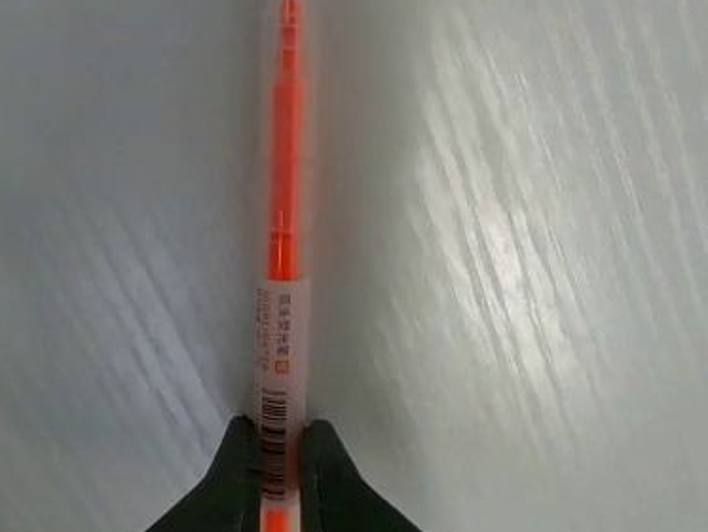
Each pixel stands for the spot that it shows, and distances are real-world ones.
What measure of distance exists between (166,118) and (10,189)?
3.2 cm

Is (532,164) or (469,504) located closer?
(532,164)

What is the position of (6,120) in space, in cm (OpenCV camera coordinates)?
(-6.1, -2.6, 12.9)

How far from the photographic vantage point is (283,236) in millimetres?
130

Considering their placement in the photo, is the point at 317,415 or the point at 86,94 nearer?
the point at 86,94

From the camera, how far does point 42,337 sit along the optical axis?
0.142 metres

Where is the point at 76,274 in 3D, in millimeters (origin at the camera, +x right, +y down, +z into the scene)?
(-52, 2, 138)

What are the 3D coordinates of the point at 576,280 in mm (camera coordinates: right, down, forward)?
(40, 3, 140)

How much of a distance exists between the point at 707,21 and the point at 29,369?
136 mm

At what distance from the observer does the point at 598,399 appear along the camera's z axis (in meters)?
0.148

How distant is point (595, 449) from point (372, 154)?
0.075m

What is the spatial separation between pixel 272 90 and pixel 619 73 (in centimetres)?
5.7

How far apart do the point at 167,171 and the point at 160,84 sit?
0.049 feet

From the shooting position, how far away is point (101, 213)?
0.135 meters

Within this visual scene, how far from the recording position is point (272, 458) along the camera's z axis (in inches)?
5.42

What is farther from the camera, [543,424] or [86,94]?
[543,424]

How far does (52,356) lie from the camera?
14.4 centimetres

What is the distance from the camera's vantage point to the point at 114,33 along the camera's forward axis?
4.91 inches

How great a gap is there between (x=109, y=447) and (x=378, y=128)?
8.5 centimetres

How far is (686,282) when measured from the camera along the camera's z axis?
0.141 metres

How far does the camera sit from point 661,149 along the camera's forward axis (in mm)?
133
